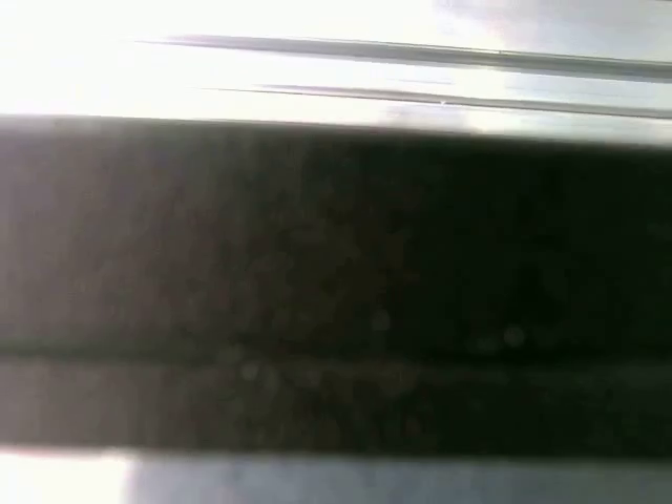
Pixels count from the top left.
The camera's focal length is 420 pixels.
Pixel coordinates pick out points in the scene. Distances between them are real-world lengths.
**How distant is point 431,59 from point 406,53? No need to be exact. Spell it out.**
twelve millimetres

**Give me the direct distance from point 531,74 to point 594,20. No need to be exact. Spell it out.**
thirty-nine millimetres

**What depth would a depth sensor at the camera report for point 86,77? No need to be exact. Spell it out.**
one hundred eighty-three millimetres

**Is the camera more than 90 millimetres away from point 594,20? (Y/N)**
Y

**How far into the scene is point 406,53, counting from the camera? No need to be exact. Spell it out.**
one hundred ninety millimetres

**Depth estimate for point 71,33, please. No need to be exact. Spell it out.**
one hundred eighty-four millimetres

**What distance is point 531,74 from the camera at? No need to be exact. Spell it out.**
one hundred ninety-two millimetres

